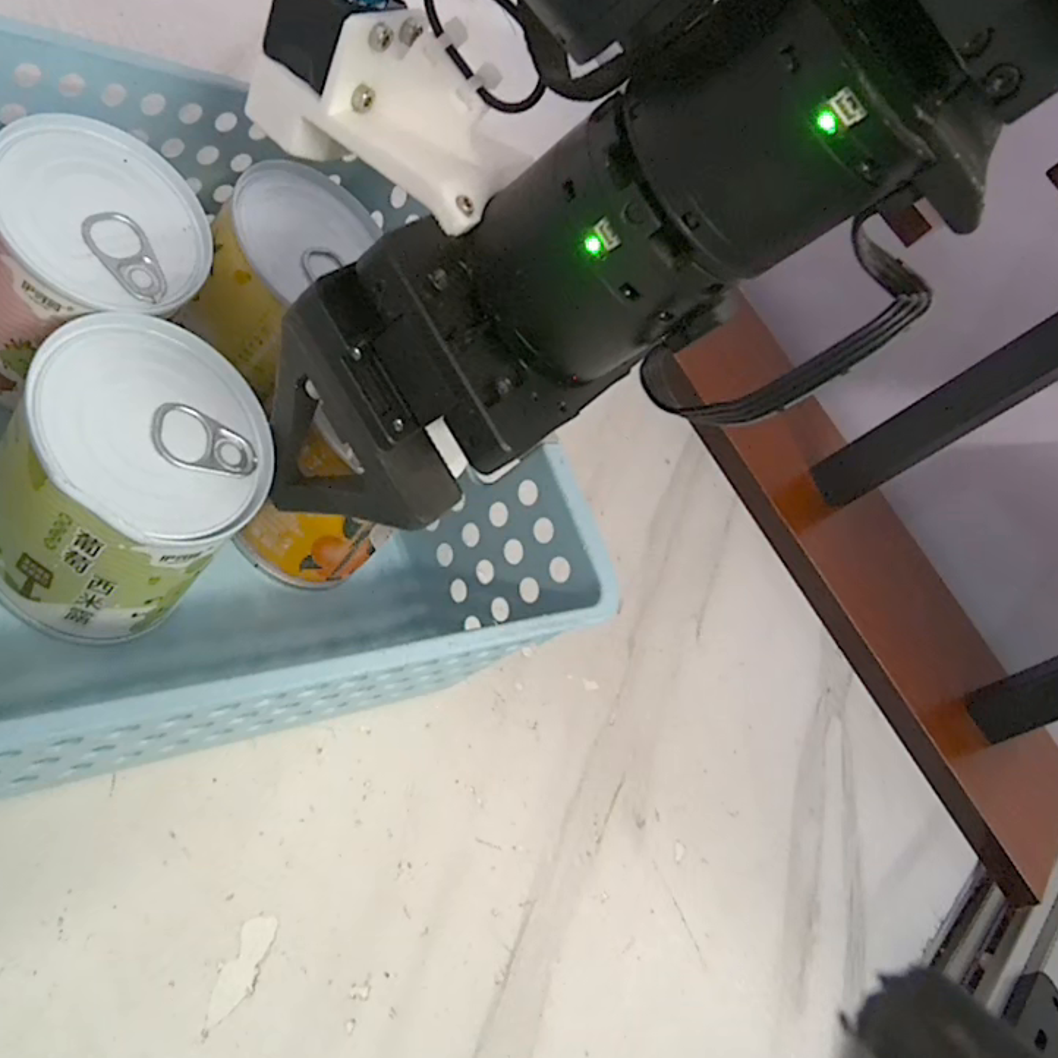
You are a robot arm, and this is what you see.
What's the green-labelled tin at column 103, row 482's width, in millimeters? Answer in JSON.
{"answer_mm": 65}
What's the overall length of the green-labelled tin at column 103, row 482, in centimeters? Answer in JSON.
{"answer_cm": 9.6}
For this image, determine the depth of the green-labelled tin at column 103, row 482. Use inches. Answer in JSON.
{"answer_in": 10.6}
